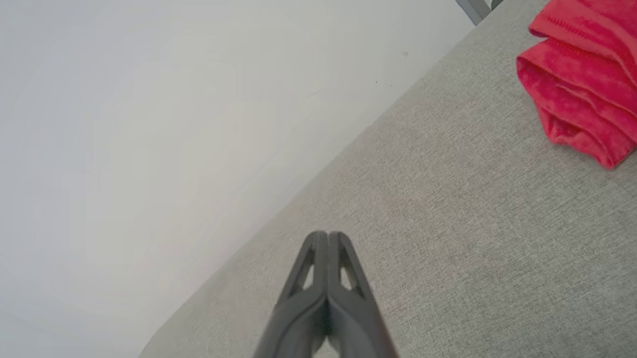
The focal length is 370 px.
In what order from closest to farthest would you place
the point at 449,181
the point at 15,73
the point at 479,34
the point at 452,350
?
the point at 452,350 < the point at 449,181 < the point at 479,34 < the point at 15,73

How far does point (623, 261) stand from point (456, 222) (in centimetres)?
8.9

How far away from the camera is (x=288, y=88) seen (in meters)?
0.583

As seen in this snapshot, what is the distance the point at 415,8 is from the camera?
1.834 feet

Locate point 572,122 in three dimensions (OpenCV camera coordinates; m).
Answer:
(0.130, -0.029, 0.185)

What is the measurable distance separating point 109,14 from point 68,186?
0.272 metres

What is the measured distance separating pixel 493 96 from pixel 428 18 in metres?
0.357

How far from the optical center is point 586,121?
0.180 metres

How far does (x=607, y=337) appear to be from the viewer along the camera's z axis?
140mm

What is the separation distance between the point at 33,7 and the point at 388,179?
0.515 meters

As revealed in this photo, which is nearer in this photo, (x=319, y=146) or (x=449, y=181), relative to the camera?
(x=449, y=181)

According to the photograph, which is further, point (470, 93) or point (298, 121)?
point (298, 121)

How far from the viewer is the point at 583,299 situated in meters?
0.153

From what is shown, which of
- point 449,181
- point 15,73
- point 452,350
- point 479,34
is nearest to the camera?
point 452,350

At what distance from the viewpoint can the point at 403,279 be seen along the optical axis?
0.769ft

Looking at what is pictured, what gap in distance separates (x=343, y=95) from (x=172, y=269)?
0.424 m

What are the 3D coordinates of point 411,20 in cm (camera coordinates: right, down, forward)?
(14.4, -24.5, 56.7)

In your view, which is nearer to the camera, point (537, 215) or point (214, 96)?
point (537, 215)

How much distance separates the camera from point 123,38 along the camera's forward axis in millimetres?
511

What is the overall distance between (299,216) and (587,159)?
280mm

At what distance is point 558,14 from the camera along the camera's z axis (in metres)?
0.200

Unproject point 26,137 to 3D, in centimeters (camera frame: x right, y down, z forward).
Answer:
(-43.2, -6.1, 54.1)

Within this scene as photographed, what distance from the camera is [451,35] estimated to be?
57.7 centimetres
